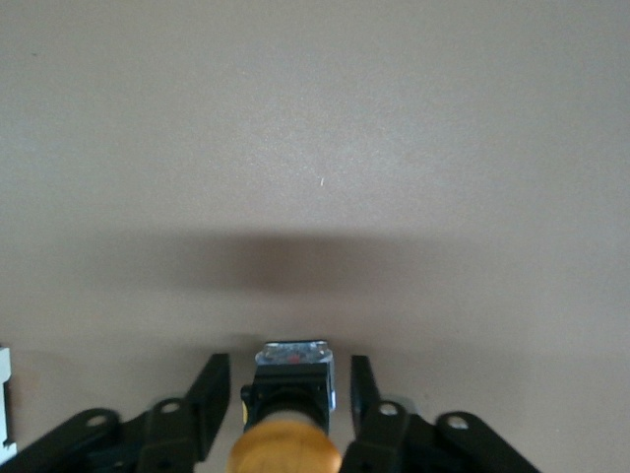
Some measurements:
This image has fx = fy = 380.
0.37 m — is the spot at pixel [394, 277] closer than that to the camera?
yep

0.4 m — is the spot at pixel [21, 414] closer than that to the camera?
yep

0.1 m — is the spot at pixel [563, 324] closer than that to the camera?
nope

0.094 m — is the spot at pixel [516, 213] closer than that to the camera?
nope

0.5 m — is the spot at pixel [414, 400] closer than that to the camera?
yep

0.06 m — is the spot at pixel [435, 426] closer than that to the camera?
nope

